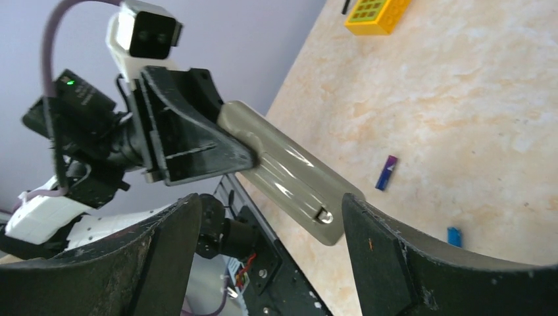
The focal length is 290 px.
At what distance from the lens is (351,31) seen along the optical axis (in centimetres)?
53.9

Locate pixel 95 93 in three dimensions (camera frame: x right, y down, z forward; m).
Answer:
(-0.179, -0.065, 0.274)

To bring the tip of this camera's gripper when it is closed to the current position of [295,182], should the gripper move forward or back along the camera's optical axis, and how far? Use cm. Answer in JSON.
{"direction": "forward", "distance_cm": 5.0}

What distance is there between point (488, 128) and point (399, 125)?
10.2 cm

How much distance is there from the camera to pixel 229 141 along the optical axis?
0.210 meters

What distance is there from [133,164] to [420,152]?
0.310 metres

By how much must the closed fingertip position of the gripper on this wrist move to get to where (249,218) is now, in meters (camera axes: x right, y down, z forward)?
(-0.055, 0.094, 0.407)

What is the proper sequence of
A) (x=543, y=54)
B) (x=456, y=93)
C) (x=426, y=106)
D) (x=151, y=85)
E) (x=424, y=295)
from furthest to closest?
1. (x=426, y=106)
2. (x=456, y=93)
3. (x=543, y=54)
4. (x=151, y=85)
5. (x=424, y=295)

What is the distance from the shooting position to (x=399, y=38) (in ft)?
1.369

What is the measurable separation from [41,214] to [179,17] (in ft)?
1.560

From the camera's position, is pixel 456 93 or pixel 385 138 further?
pixel 385 138

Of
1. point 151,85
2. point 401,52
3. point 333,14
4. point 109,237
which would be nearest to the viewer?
point 109,237

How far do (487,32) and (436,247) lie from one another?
1.084ft

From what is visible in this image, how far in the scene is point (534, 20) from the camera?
0.884 feet

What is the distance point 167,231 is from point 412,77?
1.201 ft

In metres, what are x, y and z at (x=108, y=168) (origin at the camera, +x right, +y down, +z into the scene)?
(-0.195, 0.010, 0.322)

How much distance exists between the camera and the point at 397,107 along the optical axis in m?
0.369

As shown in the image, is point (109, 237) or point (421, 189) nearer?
point (109, 237)

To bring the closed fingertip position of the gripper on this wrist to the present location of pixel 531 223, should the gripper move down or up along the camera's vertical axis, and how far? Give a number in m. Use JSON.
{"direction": "down", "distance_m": 0.028}

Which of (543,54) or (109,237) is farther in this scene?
(543,54)

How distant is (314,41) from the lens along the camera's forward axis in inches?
25.78

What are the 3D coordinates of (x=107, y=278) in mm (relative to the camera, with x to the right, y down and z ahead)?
(-40, 27, 65)

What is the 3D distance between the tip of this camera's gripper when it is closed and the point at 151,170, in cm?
13.7

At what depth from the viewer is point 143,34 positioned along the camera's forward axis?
237mm

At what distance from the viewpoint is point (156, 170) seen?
0.239 m

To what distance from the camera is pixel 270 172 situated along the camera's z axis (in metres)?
0.207

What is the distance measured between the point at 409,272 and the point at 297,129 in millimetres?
497
